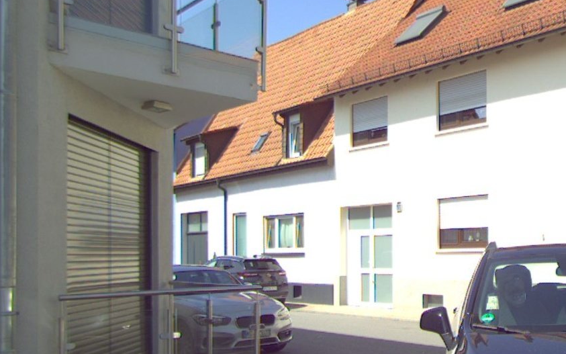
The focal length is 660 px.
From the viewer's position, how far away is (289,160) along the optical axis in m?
22.5

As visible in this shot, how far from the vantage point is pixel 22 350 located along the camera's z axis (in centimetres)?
482

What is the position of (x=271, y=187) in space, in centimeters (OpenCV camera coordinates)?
(-32, 39, 2367)

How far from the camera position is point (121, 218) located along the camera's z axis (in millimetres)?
7030

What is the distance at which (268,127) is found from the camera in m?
25.5

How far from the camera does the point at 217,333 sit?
993cm

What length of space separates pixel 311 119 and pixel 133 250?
1579 centimetres

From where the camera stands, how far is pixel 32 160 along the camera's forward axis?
5.10 meters

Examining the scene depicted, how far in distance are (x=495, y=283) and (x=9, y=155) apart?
141 inches

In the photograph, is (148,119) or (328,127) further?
(328,127)

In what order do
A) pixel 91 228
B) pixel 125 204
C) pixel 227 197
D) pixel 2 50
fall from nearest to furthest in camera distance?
pixel 2 50
pixel 91 228
pixel 125 204
pixel 227 197

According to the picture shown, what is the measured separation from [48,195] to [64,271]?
0.80 m

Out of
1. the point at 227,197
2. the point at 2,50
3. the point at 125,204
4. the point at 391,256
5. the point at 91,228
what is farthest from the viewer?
the point at 227,197

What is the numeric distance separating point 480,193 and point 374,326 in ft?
16.3

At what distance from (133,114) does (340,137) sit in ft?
45.8

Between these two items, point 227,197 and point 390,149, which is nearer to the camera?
point 390,149

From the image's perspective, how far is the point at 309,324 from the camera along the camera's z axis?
13.3m

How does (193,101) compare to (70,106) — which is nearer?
(70,106)

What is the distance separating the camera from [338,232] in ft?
67.8

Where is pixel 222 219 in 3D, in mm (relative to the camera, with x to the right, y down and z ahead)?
(-2237, 1604, 26410)

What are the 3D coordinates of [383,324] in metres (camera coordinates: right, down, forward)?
(2.08, 2.94, 13.40)

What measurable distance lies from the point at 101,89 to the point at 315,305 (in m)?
13.8

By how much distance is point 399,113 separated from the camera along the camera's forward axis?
18.5 metres
